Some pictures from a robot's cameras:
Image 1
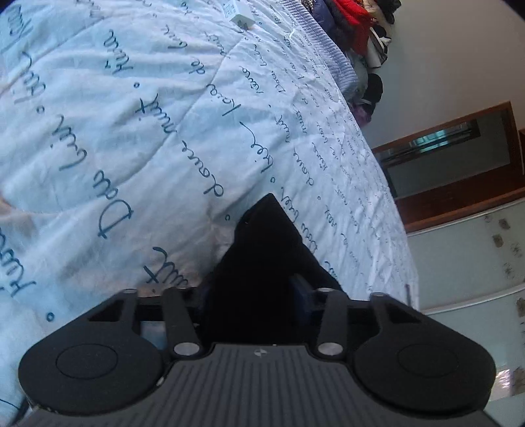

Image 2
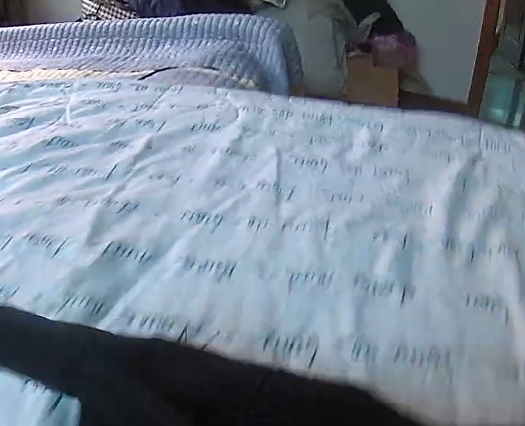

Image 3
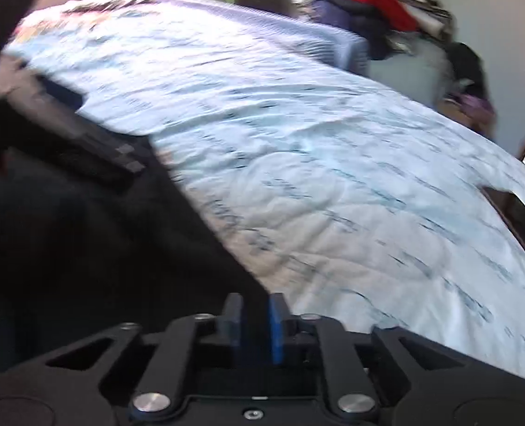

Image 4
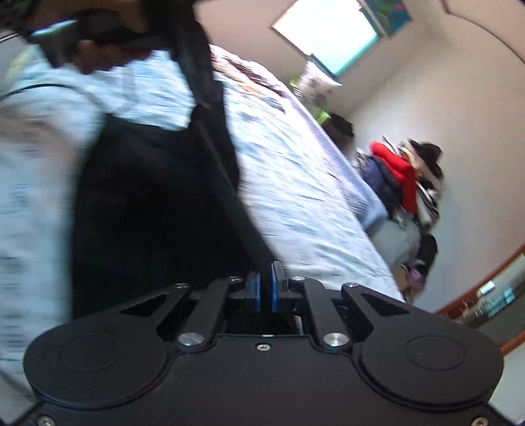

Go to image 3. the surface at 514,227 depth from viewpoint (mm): 319
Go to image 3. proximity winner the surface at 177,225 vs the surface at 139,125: surface at 177,225
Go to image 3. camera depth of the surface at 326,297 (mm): 215
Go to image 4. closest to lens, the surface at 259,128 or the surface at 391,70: surface at 259,128
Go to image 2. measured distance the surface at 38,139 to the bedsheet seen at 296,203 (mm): 290
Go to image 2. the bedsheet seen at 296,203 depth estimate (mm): 466
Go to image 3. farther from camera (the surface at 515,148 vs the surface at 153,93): surface at 515,148
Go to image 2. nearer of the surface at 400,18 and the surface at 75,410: surface at 75,410
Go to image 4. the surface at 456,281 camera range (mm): 1710
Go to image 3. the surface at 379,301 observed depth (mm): 217
